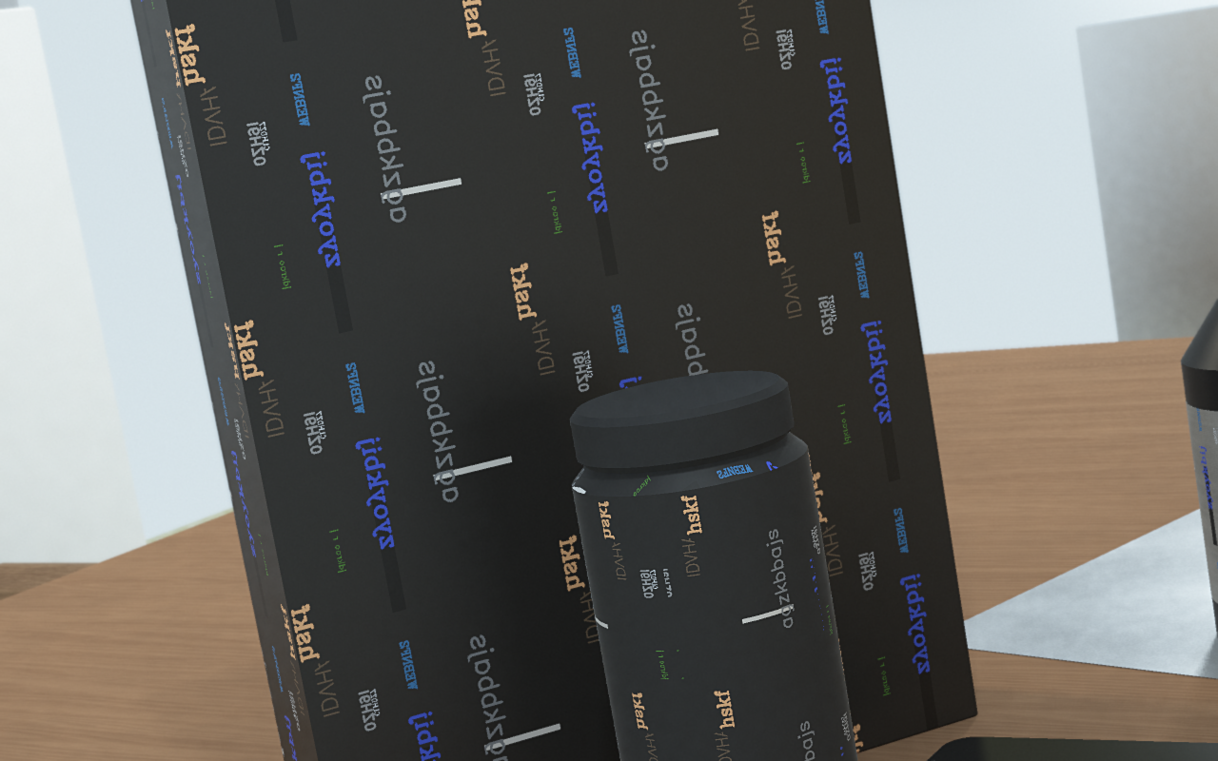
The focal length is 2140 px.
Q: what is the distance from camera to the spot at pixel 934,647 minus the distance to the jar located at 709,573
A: About 14.7 centimetres.
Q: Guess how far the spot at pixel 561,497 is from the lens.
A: About 64.8 centimetres.
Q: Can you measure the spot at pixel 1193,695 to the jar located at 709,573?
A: About 22.1 centimetres.
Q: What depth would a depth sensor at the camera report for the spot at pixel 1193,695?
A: About 69.3 centimetres.
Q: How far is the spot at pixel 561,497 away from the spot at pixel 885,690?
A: About 13.2 centimetres.
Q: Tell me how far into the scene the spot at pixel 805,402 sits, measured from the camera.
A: About 67.6 centimetres.
